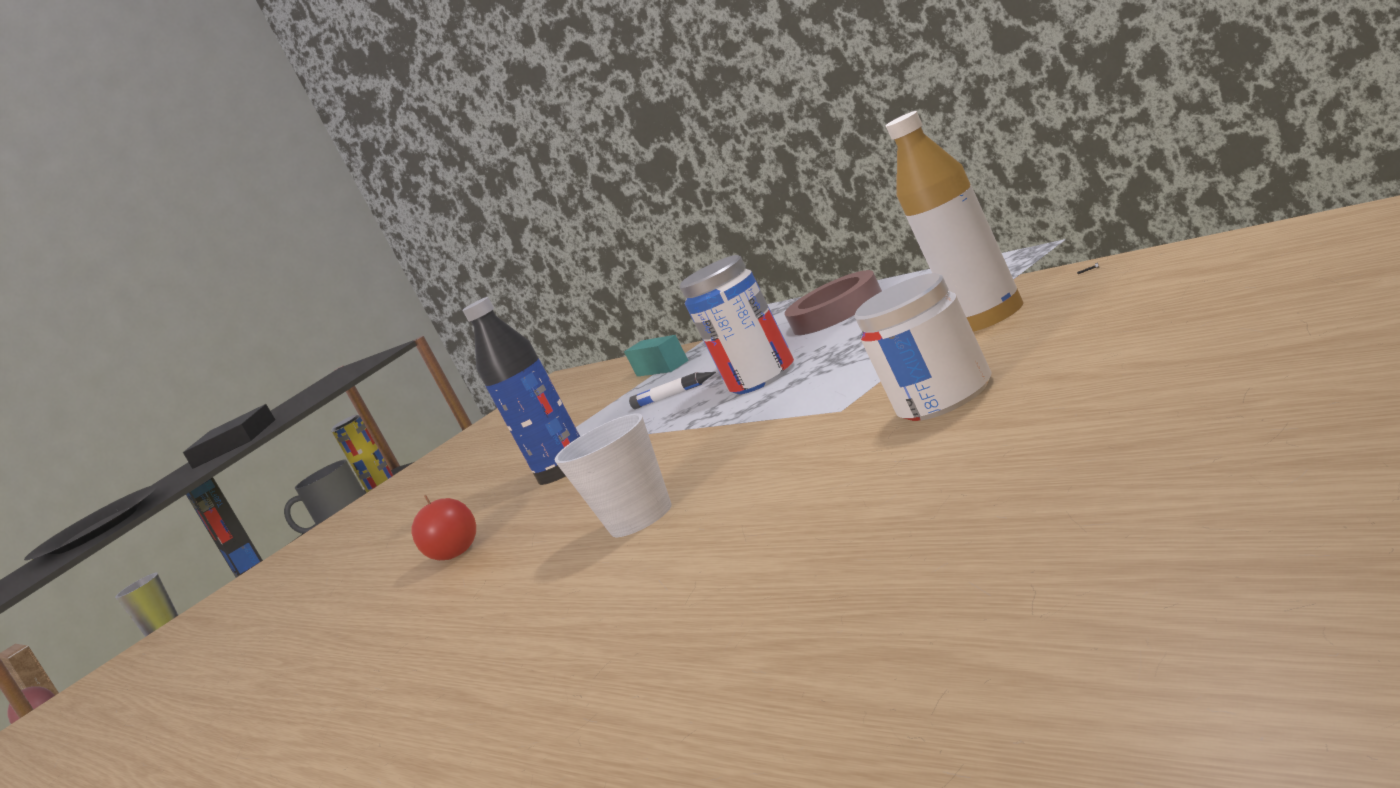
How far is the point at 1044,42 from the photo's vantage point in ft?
12.311

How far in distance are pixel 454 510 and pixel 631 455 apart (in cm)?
27.9

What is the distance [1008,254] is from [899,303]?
0.439 m

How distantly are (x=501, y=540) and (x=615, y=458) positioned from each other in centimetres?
25.7

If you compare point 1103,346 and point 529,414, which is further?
point 529,414

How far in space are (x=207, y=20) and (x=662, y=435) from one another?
4.025m

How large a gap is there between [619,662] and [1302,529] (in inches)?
18.34

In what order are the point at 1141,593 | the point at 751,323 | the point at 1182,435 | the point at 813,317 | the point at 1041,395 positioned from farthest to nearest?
the point at 813,317 → the point at 751,323 → the point at 1041,395 → the point at 1182,435 → the point at 1141,593

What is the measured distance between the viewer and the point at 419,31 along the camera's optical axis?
486.3cm

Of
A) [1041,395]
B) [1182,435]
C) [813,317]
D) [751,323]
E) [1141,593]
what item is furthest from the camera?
[813,317]

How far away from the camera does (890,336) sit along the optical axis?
3.928ft

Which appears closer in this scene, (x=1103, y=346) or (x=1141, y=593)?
(x=1141, y=593)

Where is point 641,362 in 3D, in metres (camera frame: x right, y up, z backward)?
(-0.072, 0.039, -1.882)

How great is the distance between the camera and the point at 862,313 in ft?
4.009

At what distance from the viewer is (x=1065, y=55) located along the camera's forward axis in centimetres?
373.9

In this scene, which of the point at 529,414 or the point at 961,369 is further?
the point at 529,414

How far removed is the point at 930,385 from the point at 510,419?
55.0cm

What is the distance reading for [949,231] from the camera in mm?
1361

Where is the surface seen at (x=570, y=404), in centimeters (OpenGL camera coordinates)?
(-16.4, -1.3, -194.6)

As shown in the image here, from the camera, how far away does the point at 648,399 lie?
1.725m

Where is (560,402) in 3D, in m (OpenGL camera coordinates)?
(-0.147, -0.009, -1.616)

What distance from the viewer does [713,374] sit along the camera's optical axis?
1692 mm

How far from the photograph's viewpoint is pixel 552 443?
62.98 inches
